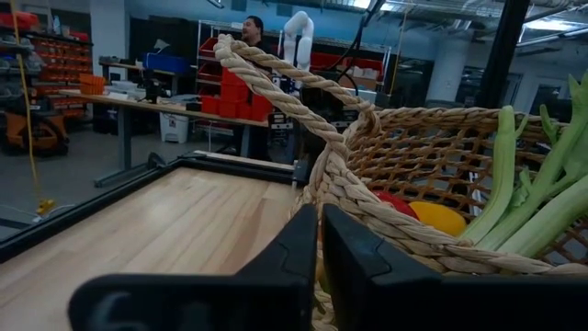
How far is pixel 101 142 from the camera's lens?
12.793 ft

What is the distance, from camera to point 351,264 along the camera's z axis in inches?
2.82

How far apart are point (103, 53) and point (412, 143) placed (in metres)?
5.688

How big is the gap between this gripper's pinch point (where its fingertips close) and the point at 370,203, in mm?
56

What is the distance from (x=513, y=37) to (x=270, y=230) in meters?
0.629

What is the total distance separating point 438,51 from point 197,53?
369.7 centimetres

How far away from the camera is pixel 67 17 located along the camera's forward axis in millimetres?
4387

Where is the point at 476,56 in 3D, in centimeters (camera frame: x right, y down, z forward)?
(271.7, -168.8, 444.1)

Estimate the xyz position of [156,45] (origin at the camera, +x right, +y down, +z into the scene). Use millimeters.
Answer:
(-2205, -1944, 4665)

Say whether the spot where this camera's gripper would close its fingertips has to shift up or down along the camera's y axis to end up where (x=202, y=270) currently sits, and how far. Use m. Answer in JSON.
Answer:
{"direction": "down", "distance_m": 0.118}

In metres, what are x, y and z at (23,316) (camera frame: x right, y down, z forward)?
(-0.270, 0.146, 0.292)

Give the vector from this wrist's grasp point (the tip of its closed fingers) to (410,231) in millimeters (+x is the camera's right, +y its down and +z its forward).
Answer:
(44, 11, 32)

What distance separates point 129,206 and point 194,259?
211 mm

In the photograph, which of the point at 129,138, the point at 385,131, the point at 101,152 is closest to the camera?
the point at 385,131

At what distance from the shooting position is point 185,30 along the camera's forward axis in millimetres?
4633

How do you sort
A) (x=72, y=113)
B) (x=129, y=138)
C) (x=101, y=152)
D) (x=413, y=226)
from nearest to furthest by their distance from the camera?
(x=413, y=226), (x=129, y=138), (x=101, y=152), (x=72, y=113)

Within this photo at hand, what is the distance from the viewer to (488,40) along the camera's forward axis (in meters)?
4.388

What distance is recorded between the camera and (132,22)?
182.64 inches

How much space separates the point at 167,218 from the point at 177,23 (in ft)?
16.416

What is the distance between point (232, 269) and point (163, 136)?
4.538 meters

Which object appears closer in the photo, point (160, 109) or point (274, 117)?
point (274, 117)

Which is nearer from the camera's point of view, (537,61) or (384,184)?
(384,184)

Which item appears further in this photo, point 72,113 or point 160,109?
point 72,113

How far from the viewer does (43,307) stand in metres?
0.305

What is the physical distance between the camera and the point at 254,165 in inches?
33.83

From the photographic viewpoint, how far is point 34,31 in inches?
138.64

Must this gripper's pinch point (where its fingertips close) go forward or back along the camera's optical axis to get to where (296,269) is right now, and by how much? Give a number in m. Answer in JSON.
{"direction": "back", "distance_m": 0.049}
